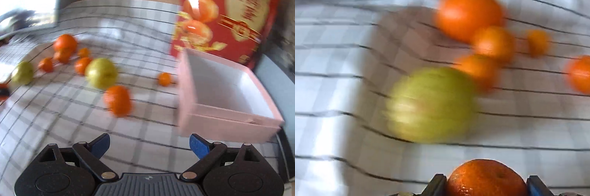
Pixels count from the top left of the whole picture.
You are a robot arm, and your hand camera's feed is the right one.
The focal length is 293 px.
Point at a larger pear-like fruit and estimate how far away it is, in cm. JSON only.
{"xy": [430, 104], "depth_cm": 19.8}
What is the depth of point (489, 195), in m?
0.12
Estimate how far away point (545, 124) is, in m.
0.27
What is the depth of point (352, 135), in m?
0.20
